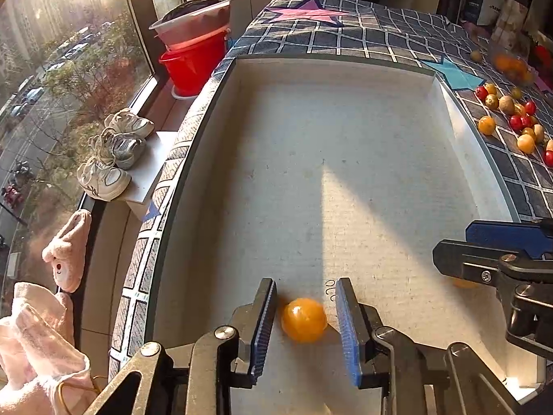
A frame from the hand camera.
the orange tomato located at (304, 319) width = 0.02 m.
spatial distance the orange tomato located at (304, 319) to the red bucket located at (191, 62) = 1.15 m.
